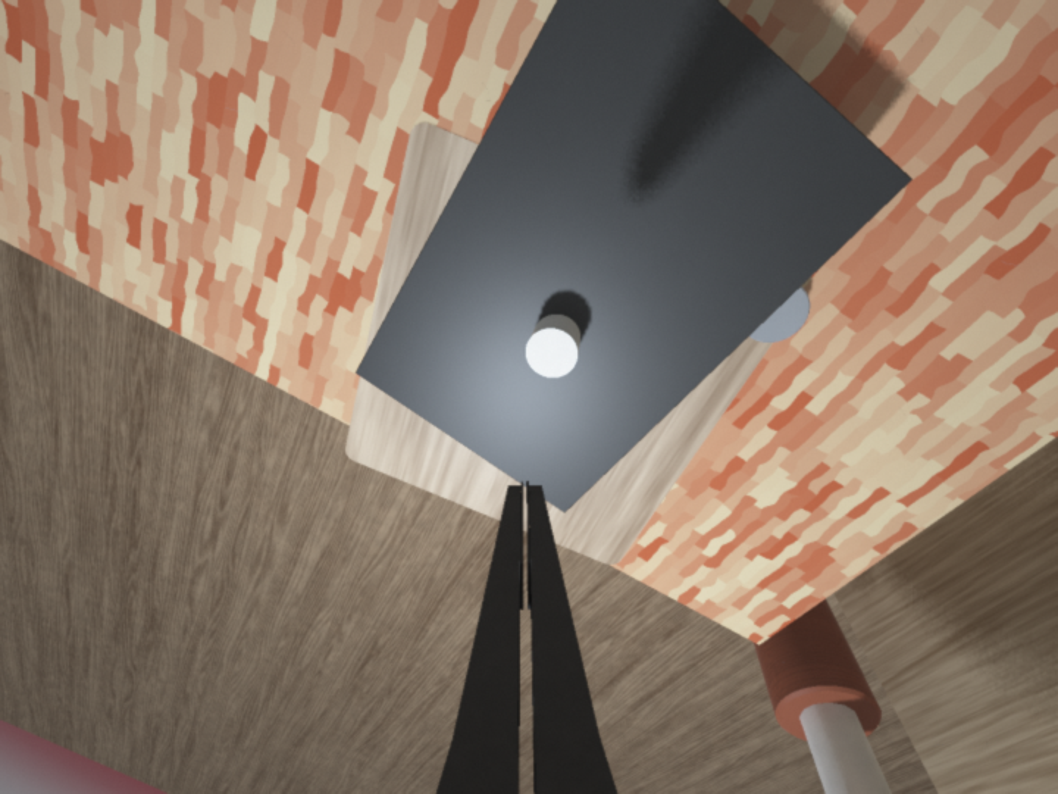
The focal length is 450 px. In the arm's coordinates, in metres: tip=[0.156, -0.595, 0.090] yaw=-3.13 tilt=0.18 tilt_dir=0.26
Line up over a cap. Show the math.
Cap: at (553, 346)
Going straight down, the gripper lands at: (563, 354)
Error right in the image ≈ -0.005 m
Error up in the image ≈ 0.004 m
Image right, in the arm's axes = (cos(yaw), sin(yaw)) = (cos(-3.13), sin(-3.13)) = (-1.000, -0.012)
Image up, in the arm's axes = (-sin(yaw), cos(yaw)) = (0.012, -1.000)
Move = error right × image right + error up × image up = -0.005 × (-1.000, -0.012) + 0.004 × (0.012, -1.000) = (0.005, -0.004) m
New position = tip + move = (0.156, -0.595) + (0.005, -0.004) = (0.161, -0.599) m
Length of the move = √(0.005² + (-0.004)²) = 0.006 m
Lined up to begin with (within 0.02 m)? 0.006 < 0.02, so yes
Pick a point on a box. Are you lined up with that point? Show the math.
Box: at (620, 234)
Going straight down, the gripper lands at: (563, 354)
Error right in the image ≈ 0.024 m
Error up in the image ≈ 0.054 m
Image right, in the arm's axes = (cos(yaw), sin(yaw)) = (cos(-3.13), sin(-3.13)) = (-1.000, -0.012)
Image up, in the arm's axes = (-sin(yaw), cos(yaw)) = (0.012, -1.000)
Move = error right × image right + error up × image up = 0.024 × (-1.000, -0.012) + 0.054 × (0.012, -1.000) = (-0.023, -0.054) m
New position = tip + move = (0.156, -0.595) + (-0.023, -0.054) = (0.133, -0.649) m
Length of the move = √((-0.023)² + (-0.054)²) = 0.059 m
Lined up (within 0.02 m)? 0.059 ≥ 0.02, so no
